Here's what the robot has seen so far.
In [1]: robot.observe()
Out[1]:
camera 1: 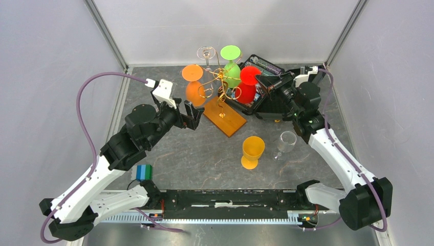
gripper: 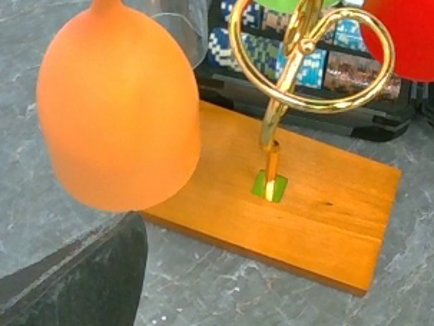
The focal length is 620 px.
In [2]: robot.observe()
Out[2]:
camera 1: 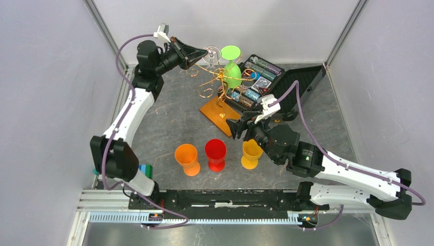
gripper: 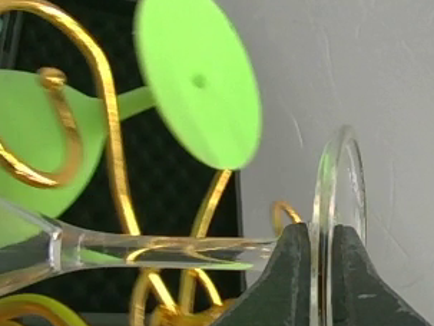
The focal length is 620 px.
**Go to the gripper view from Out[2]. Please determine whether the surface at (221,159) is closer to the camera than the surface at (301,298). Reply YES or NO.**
NO

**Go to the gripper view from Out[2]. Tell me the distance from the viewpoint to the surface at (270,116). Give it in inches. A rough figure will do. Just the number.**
34

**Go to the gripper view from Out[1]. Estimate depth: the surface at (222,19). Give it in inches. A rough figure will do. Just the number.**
23

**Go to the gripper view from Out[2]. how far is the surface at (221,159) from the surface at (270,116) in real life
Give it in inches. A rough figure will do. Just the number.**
25

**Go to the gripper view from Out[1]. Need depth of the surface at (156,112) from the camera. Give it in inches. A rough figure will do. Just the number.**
12

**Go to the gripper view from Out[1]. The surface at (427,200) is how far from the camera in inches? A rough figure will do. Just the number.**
21

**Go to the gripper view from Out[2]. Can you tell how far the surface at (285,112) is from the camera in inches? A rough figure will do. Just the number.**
34

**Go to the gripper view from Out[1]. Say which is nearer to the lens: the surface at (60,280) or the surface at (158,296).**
surface at (60,280)

